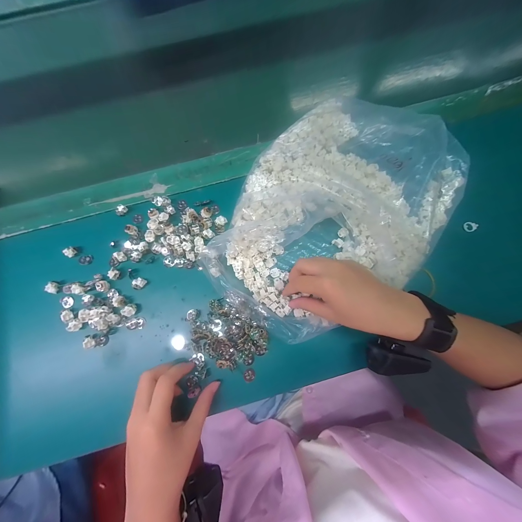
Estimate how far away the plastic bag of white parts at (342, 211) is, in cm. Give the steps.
Edge pixels: (434, 115), (269, 332)
True span ≈ 35.9 cm
Apparent span = √((434 − 269)² + (332 − 115)²) = 273 px
Focal length ≈ 220 px
Distance = focal length × true span / apparent span = 220 × 35.9 / 273 = 28.9 cm
